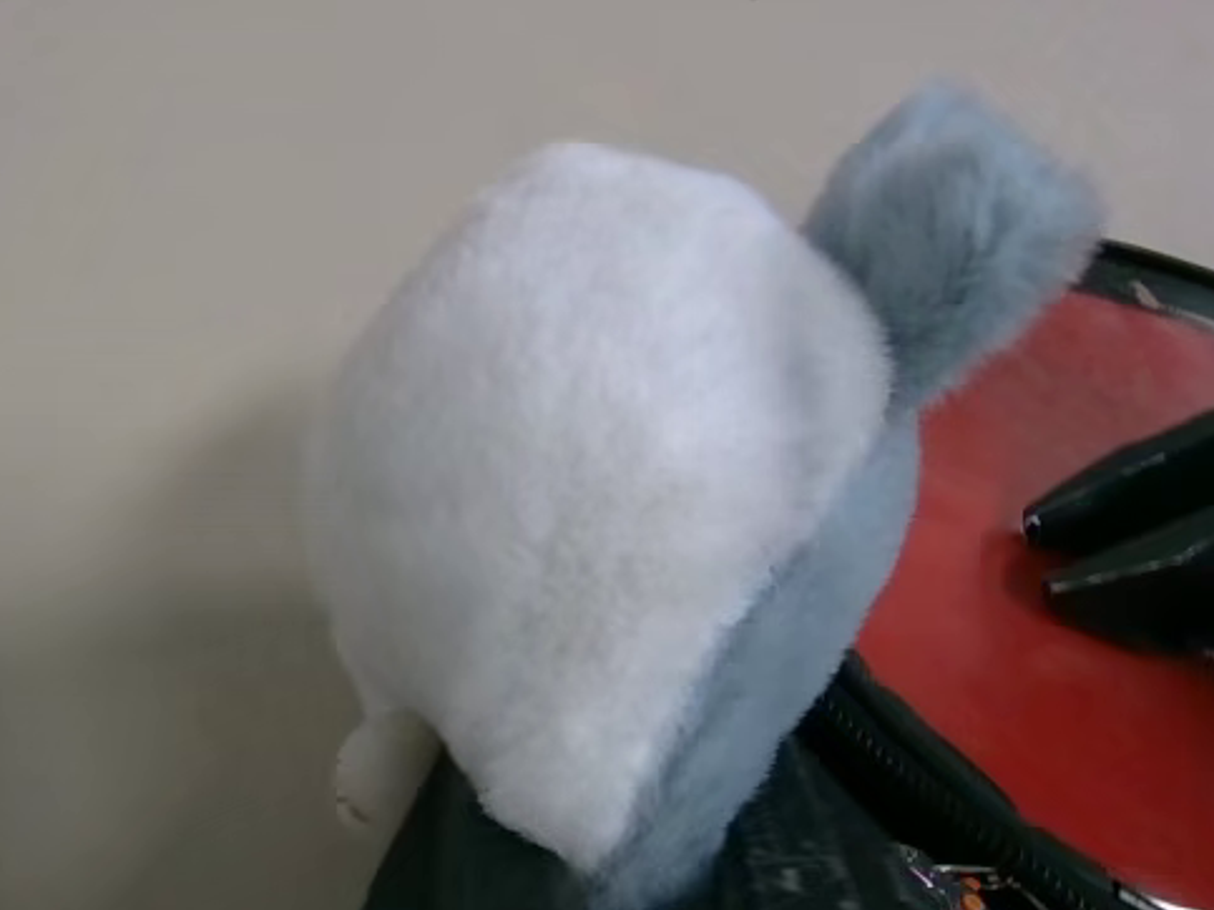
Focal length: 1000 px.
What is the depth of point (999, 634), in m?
0.14
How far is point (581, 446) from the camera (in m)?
0.07
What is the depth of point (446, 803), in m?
0.07
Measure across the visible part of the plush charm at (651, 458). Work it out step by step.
Physical size ≈ 4.2 cm
Endpoints: (390, 302), (875, 593)
Size in pixels = √((875 − 390)² + (593 − 302)²) = 566 px
